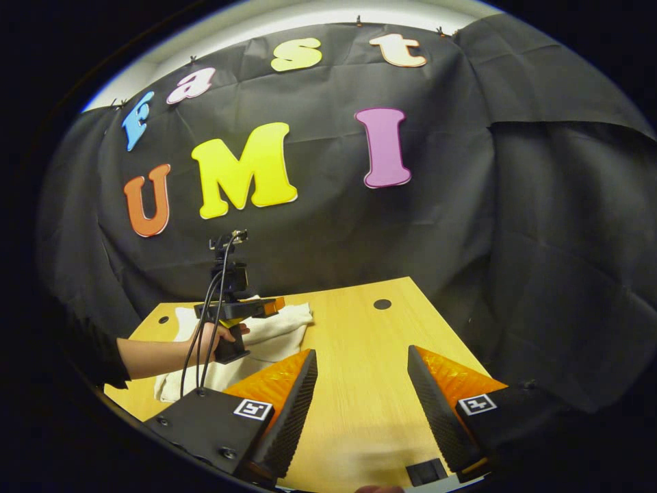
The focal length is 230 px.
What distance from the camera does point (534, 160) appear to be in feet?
1.25

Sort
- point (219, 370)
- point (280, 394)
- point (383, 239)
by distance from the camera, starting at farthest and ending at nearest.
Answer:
1. point (383, 239)
2. point (219, 370)
3. point (280, 394)

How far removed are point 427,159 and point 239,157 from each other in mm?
633

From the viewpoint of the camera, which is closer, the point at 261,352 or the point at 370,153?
the point at 261,352

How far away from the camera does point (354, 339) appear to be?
48.6 cm

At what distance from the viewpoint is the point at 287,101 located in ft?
1.95

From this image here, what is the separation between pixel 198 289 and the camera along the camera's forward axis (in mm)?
779

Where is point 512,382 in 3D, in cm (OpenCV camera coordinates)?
(64.8, 57.3, 42.8)

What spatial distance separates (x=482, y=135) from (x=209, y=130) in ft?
3.26

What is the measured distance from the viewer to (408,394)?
292 mm

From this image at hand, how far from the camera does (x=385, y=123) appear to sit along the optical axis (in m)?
0.60

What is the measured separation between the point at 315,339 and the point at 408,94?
93.2cm

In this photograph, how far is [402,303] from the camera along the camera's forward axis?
597 millimetres

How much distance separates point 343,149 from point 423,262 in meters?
0.53

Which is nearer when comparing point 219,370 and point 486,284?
point 219,370

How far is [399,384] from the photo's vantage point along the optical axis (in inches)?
12.70

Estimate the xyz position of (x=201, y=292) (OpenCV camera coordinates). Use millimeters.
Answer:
(-533, 207, 783)

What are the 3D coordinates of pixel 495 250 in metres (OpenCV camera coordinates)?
(0.598, 0.014, 0.627)

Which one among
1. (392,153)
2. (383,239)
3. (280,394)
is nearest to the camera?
(280,394)

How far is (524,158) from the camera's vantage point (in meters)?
0.42

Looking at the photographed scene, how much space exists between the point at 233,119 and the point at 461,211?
0.90 meters

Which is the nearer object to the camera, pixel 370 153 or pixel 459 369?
pixel 459 369

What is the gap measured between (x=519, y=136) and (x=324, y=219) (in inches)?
28.84
